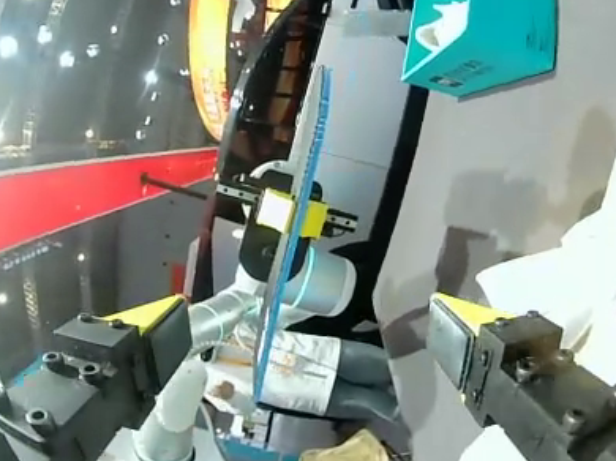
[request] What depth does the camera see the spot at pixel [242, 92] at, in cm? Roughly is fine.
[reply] 254cm
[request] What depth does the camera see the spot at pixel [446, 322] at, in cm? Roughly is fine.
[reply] 10cm
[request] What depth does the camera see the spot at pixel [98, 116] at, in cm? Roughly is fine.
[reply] 479cm
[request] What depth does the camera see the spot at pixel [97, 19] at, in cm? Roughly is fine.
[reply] 386cm
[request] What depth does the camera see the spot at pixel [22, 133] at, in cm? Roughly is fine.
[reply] 363cm
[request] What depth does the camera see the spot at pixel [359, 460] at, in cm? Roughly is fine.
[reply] 155cm
